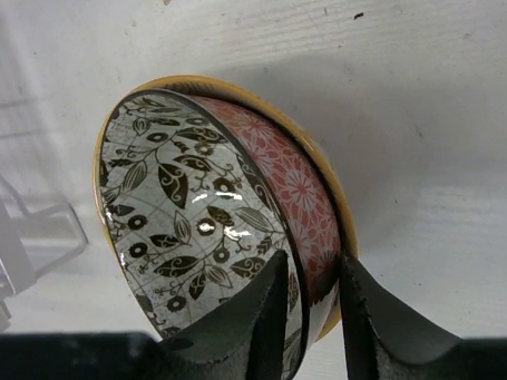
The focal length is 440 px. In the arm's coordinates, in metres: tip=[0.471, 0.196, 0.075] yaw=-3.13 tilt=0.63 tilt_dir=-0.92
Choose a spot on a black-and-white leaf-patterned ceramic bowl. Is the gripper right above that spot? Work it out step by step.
Black-and-white leaf-patterned ceramic bowl: at (206, 187)
Going straight down, the gripper lands at: (368, 191)
Gap right in the picture ≈ -0.065 m
Gap up in the picture ≈ 0.004 m
Picture right, in the arm's axes = (cos(yaw), sin(yaw)) = (cos(-3.13), sin(-3.13)) = (-1.000, -0.012)
Picture up, in the arm's axes = (-sin(yaw), cos(yaw)) = (0.012, -1.000)
Move = gap right × picture right + gap up × picture up = -0.065 × (-1.000, -0.012) + 0.004 × (0.012, -1.000) = (0.065, -0.003) m
New position = tip + move = (0.471, 0.196) + (0.065, -0.003) = (0.536, 0.193) m
Length of the move = √(0.065² + (-0.003)²) = 0.065 m
Lined up (within 0.02 m)? 0.065 ≥ 0.02, so no
